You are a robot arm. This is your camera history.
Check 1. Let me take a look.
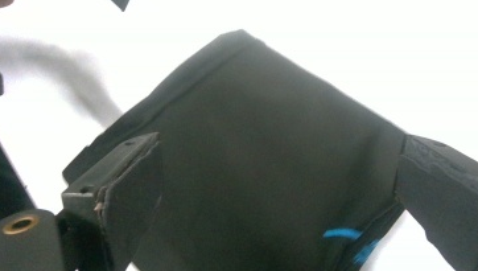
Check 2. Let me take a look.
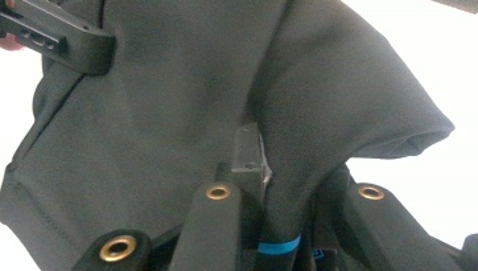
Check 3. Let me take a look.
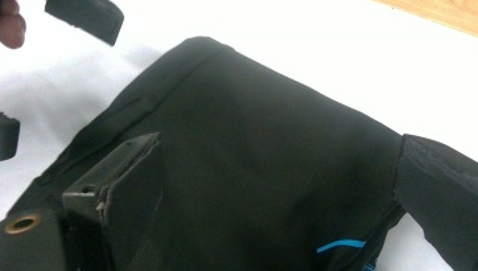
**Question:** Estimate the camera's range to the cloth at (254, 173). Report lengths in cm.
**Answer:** 17.9

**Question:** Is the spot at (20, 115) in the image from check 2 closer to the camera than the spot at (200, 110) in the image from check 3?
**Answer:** nope

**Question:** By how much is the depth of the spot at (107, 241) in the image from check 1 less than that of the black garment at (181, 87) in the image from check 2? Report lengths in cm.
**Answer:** 5.3

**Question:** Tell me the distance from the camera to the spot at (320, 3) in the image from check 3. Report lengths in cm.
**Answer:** 28.6

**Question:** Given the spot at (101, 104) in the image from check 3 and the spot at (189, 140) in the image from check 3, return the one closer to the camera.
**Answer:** spot at (189, 140) in the image from check 3

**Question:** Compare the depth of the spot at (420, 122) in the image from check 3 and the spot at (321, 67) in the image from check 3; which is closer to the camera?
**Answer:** spot at (420, 122) in the image from check 3

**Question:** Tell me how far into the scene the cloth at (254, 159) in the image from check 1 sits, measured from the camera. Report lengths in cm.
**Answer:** 20.6

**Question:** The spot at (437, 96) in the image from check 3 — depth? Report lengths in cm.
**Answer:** 20.6

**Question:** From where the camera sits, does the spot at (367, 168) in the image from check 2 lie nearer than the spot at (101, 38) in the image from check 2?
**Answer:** nope

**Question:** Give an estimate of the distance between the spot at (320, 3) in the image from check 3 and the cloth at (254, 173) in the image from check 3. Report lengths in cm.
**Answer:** 20.4

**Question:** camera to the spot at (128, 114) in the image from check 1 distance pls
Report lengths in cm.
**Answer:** 23.4

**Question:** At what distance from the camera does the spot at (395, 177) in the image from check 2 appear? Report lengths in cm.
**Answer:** 22.2

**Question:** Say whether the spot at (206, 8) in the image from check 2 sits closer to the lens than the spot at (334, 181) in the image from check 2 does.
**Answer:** nope

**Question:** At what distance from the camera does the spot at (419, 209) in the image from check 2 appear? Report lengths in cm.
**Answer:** 20.5

